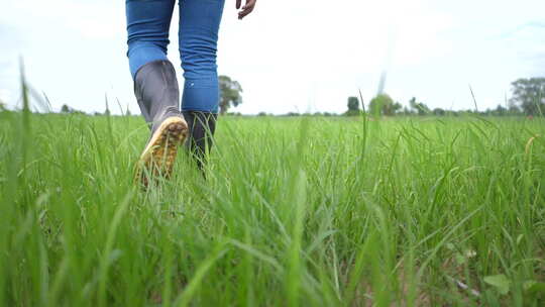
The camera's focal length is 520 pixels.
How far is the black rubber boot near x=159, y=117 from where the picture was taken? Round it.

Roughly 171 cm.

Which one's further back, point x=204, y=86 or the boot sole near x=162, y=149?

Point x=204, y=86.

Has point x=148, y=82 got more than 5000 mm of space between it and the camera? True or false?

False.

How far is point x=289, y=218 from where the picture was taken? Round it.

Roughly 110 cm.

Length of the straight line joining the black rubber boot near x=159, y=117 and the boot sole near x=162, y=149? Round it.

Roughly 13 cm.

